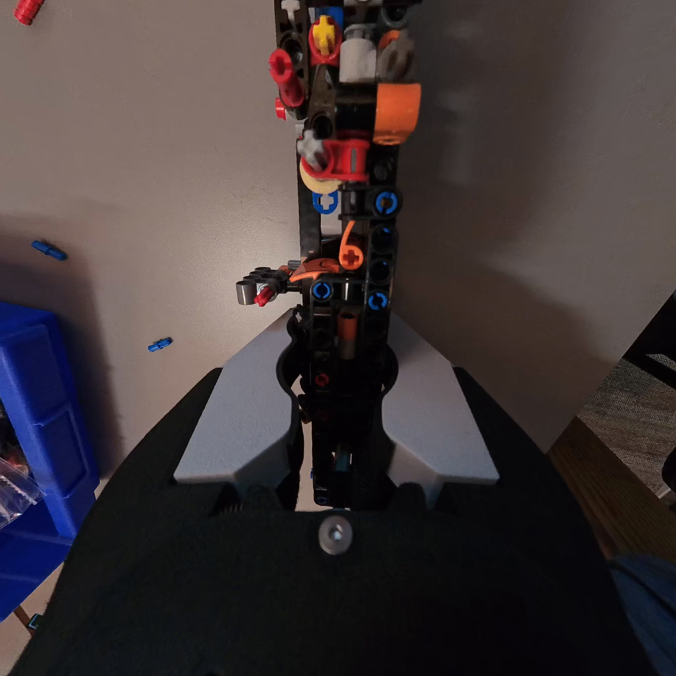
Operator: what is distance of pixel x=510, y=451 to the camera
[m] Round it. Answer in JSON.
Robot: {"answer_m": 0.07}
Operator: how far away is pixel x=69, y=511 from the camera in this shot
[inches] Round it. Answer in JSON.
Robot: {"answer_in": 9}
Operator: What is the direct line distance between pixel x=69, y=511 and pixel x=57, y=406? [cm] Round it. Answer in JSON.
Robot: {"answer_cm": 10}
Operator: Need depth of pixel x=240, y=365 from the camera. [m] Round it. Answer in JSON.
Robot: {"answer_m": 0.09}
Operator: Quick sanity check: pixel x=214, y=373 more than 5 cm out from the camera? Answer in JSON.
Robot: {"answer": true}
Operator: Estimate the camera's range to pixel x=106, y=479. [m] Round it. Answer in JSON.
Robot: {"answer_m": 0.28}
